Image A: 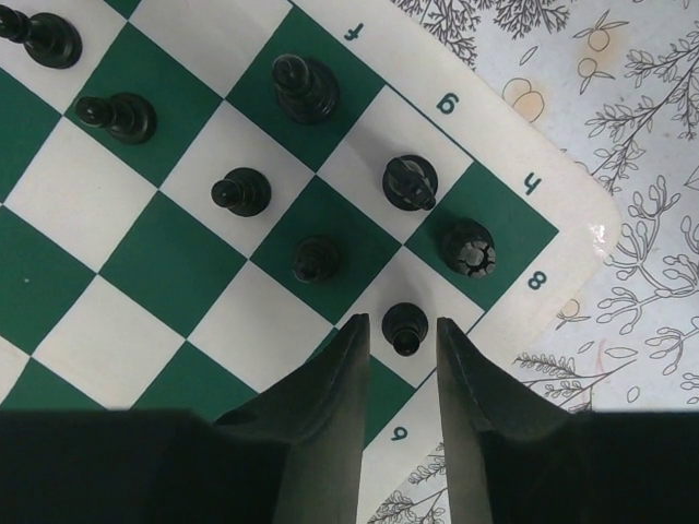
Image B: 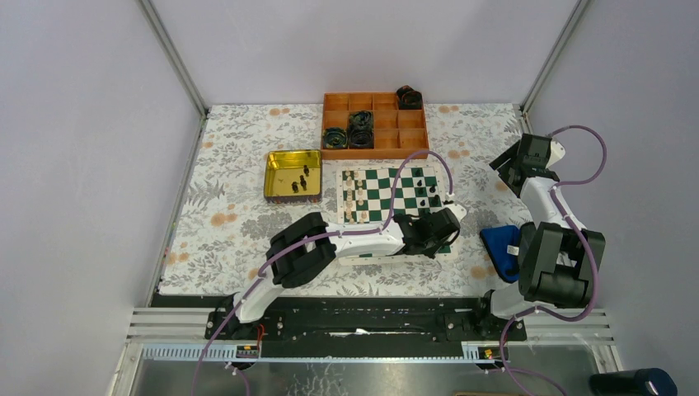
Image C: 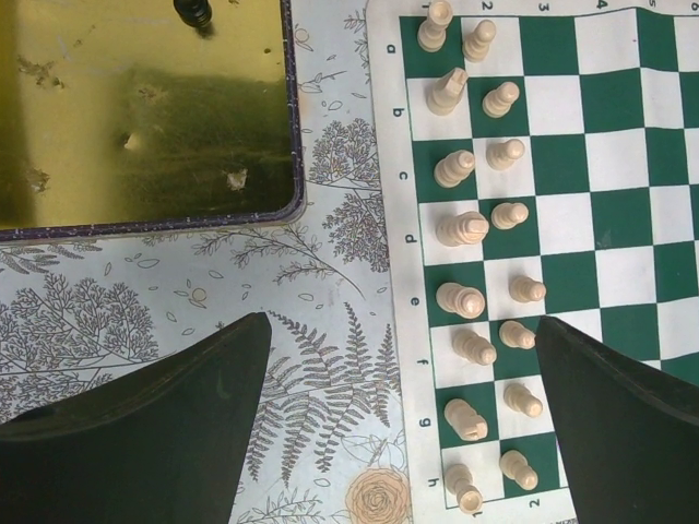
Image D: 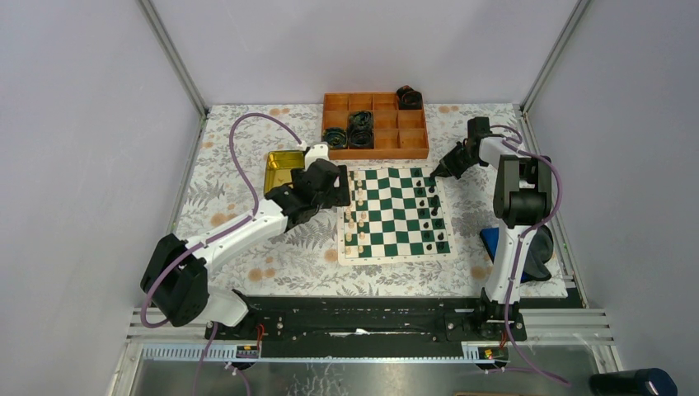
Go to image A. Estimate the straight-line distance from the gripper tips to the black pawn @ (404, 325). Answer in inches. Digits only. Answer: 0.3
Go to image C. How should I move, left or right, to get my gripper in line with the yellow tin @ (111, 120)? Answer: left
